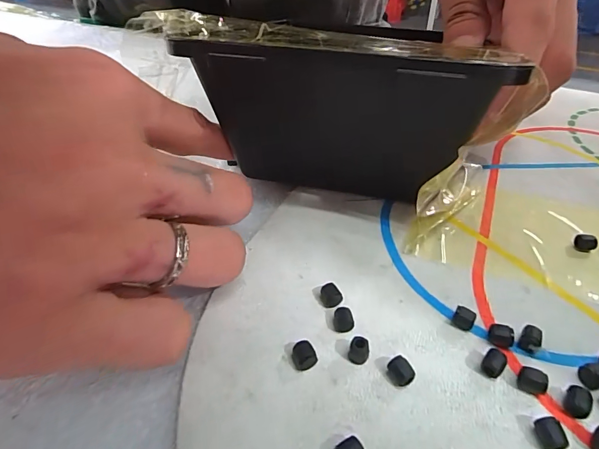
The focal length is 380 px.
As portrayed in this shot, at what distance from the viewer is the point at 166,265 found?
10.3cm

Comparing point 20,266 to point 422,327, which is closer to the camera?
point 20,266

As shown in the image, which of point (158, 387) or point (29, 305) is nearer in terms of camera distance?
point (29, 305)

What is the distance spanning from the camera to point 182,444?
9.5cm

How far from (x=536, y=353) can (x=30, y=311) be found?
126 mm

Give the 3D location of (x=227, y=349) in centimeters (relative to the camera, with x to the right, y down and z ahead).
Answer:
(-2.0, 3.4, 11.2)

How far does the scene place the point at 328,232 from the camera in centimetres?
14.8

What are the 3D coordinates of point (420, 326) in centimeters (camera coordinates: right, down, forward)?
(3.7, 3.0, 11.8)

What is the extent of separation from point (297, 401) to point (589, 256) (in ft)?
0.390

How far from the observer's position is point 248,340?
11.4cm

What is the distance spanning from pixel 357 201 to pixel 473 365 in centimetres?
7.6

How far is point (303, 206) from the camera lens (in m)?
0.159

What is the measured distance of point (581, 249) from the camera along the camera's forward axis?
141 millimetres

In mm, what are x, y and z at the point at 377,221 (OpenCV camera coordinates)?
(31, -2, 152)

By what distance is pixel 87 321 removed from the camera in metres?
0.090

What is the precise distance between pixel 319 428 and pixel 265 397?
1.5 cm

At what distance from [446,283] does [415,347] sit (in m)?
0.028

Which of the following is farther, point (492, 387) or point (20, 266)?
point (492, 387)

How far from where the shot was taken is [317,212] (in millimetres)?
155

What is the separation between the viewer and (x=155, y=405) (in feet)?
0.338

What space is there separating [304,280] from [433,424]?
0.177 feet
